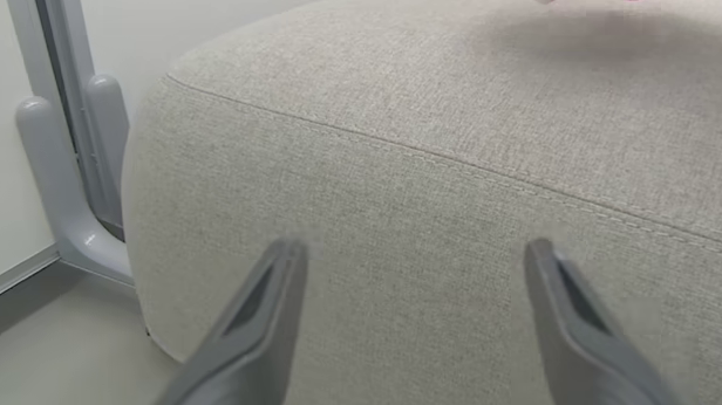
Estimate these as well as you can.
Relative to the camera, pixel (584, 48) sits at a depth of 34.3cm.
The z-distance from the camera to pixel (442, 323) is 29.1cm.
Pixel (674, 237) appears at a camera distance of 23.2cm.
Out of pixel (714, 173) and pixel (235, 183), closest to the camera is pixel (714, 173).
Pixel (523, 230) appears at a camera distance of 25.9cm.
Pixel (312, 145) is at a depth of 32.1cm.
